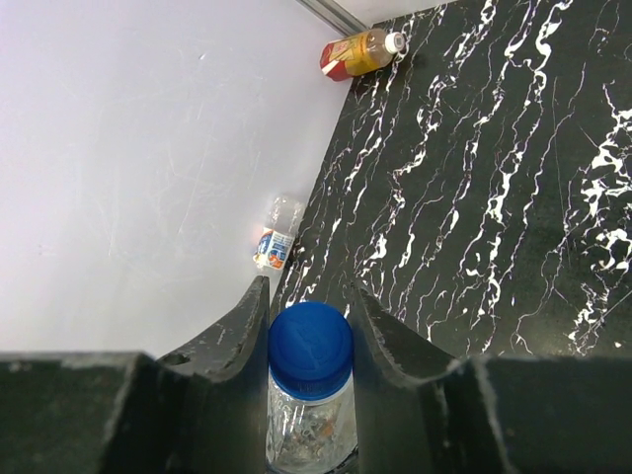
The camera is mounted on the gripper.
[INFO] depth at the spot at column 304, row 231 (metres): 0.779
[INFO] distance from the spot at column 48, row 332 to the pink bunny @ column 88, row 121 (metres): not in view
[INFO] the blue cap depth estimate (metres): 0.120
